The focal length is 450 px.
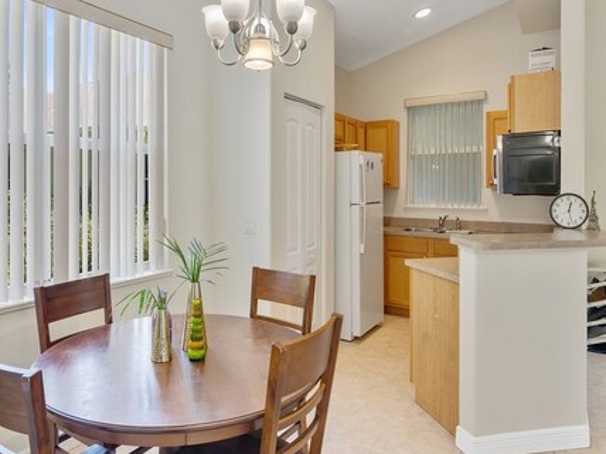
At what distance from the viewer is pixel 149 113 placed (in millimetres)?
2769

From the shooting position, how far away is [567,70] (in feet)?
9.76

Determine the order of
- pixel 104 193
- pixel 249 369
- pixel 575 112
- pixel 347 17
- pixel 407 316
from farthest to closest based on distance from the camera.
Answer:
pixel 407 316 → pixel 347 17 → pixel 575 112 → pixel 104 193 → pixel 249 369

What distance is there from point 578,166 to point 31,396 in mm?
3117

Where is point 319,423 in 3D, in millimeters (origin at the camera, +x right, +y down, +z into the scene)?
(43, 626, 1521)

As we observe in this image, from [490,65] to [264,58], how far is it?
13.2 ft

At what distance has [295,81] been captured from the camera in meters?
3.39

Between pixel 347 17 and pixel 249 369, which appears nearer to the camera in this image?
pixel 249 369

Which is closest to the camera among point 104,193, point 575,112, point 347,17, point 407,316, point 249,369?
point 249,369

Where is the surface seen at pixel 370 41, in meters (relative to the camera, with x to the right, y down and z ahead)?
(0.73, -2.07, 4.99)

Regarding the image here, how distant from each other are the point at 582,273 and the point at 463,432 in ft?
3.45

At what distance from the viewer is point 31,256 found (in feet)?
6.96

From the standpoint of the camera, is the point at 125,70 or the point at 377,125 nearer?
the point at 125,70

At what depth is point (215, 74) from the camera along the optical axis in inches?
126

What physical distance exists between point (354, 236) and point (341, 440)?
194cm

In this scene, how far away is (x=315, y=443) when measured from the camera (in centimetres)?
156

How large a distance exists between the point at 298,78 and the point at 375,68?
2.49m

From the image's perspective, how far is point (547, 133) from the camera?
3678mm

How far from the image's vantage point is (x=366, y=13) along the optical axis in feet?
14.0

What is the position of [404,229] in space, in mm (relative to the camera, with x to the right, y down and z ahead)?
(1111, 14, 5279)

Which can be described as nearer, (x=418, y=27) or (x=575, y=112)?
(x=575, y=112)

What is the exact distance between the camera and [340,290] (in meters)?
4.30

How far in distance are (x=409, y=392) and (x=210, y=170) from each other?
208 cm
